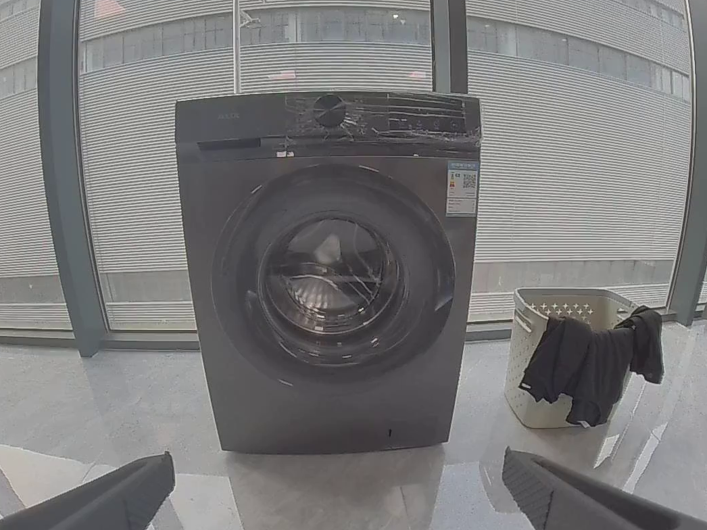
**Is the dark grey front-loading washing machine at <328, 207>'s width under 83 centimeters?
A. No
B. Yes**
B

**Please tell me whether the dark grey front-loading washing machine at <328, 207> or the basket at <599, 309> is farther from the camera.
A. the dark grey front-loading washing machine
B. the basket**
B

